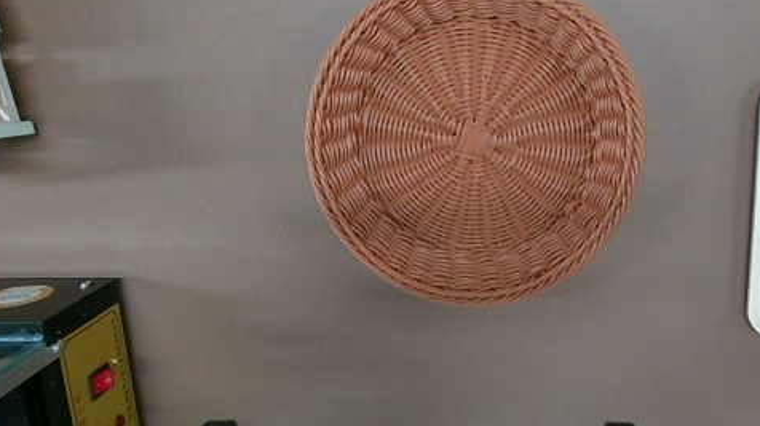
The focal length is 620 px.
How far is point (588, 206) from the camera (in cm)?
57.3
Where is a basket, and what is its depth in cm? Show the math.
Location: (476, 128)
Edges: (307, 135), (642, 135)
Size in pixels = 642 - 307 = 335 px
Actual size: about 28.8 cm
Distance from the camera = focal length * actual size / size in pixels = 620 * 28.8 / 335 = 53.3 cm
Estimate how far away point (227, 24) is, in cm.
56.7
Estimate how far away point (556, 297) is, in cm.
63.2
